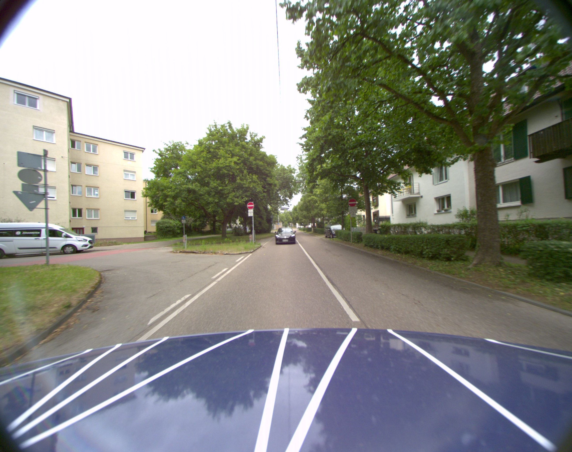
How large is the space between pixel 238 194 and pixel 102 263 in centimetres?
1120

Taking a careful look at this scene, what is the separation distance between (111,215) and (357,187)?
31971mm

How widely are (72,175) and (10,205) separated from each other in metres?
8.11

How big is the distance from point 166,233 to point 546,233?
38.2 meters

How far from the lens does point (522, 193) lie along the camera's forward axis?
10194 mm

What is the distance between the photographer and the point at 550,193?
9.12 m

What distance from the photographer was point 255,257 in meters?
11.1

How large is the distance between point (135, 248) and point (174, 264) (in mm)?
11710

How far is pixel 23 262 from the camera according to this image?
11.7 m

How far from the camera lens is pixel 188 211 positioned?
1128 inches

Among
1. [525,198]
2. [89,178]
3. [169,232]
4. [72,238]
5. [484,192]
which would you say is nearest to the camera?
[484,192]

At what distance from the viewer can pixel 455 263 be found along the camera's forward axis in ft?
20.0

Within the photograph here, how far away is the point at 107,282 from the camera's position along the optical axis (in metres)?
6.86

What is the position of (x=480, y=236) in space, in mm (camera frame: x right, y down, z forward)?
(5186, 234, 5395)

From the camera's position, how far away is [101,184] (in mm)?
27021

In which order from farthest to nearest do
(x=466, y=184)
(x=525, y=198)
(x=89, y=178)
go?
1. (x=89, y=178)
2. (x=466, y=184)
3. (x=525, y=198)

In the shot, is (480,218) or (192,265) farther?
(192,265)

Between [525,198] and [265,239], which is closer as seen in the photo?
[525,198]

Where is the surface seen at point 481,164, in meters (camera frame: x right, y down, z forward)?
(5.13, -1.68, 5.29)

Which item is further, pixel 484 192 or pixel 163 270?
pixel 163 270

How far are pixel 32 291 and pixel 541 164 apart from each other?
18230mm

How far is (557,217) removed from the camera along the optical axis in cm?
893

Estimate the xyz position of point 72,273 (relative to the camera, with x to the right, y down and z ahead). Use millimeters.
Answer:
(-7796, 1646, 7300)
